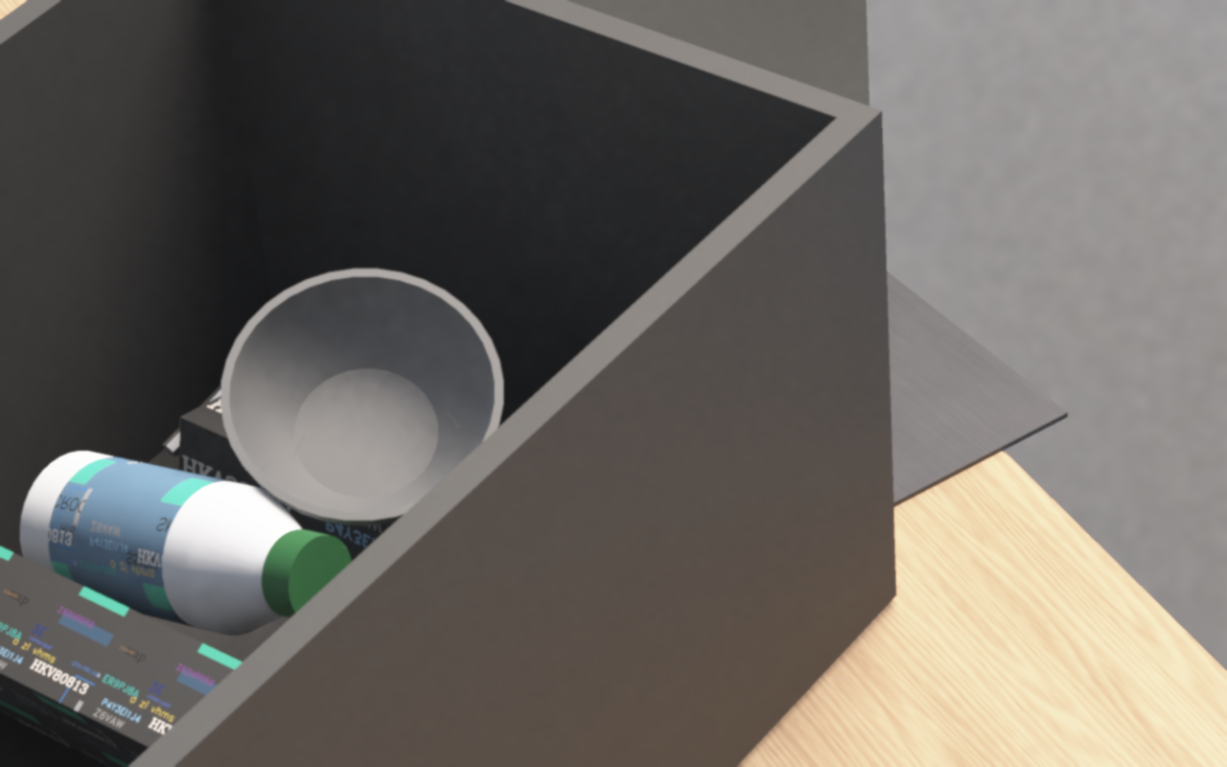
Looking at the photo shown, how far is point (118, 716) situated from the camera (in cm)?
127.6

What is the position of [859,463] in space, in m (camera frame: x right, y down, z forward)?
(0.087, 0.028, 1.356)

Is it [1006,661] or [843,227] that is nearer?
[843,227]

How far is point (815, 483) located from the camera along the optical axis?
4.372ft

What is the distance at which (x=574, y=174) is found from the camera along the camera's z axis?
1.378 m

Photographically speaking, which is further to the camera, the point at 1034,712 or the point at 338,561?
the point at 1034,712

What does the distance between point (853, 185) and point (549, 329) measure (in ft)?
0.633

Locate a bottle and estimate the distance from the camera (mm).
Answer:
[175, 543], 1290 mm

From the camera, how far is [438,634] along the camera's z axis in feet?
3.795

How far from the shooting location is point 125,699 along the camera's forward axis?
1278 millimetres

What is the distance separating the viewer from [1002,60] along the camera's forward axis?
6.711 ft

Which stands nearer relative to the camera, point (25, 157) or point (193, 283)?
point (25, 157)

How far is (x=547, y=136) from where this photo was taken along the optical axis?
1375 mm

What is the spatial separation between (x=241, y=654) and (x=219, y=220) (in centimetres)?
18.0

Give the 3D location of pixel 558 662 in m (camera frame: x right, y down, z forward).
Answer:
(-0.018, 0.089, 1.224)

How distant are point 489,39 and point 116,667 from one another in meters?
0.262

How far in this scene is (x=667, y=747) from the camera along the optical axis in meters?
1.307

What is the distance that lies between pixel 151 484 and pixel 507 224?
183 millimetres
